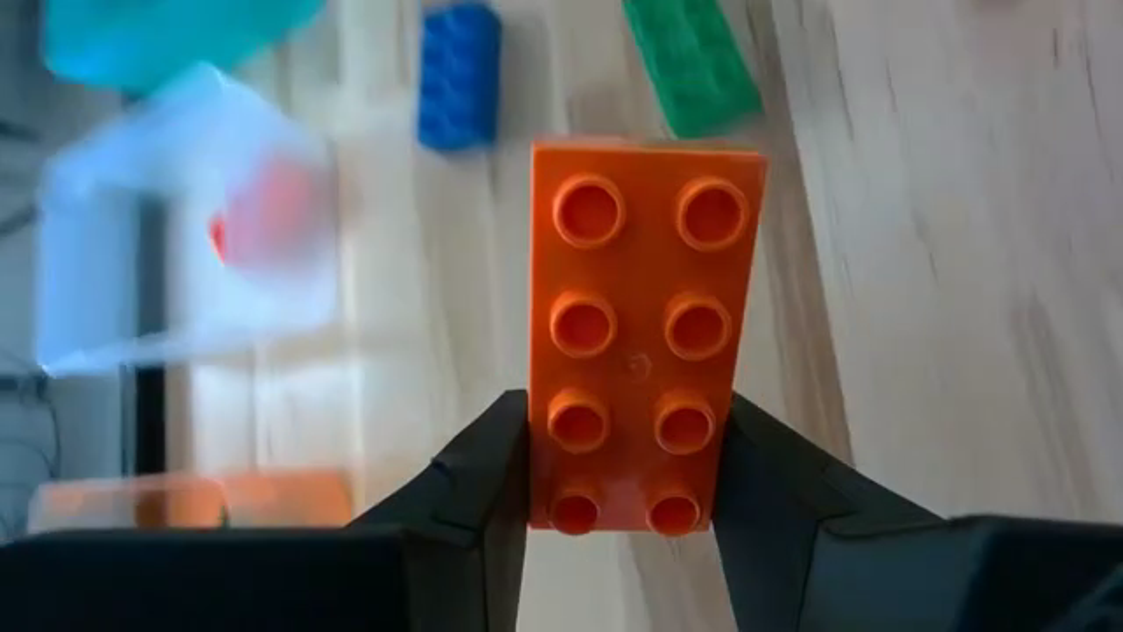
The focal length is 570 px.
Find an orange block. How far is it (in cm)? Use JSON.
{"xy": [644, 220], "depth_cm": 7.6}
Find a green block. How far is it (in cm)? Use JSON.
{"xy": [708, 93], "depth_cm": 19.4}
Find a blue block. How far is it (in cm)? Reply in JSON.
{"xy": [458, 102], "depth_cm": 24.8}
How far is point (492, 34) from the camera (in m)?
0.256
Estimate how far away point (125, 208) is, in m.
0.366
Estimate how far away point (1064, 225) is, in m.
0.159
